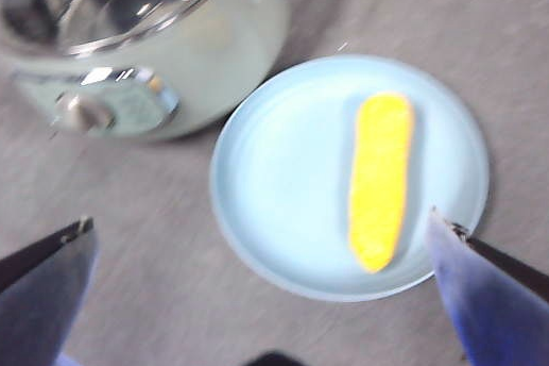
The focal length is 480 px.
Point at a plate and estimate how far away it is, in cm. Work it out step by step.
Position in the image: (280, 172)
Edges: (257, 272), (438, 82)
Size in the image = sqrt((438 - 257)^2 + (272 - 82)^2) = 262 px
Actual size: about 19.9 cm
Depth = focal length * actual size / size in the image = 480 * 19.9 / 262 = 36.5 cm
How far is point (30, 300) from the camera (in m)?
0.097
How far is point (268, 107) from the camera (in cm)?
40.8
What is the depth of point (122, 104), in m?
0.346
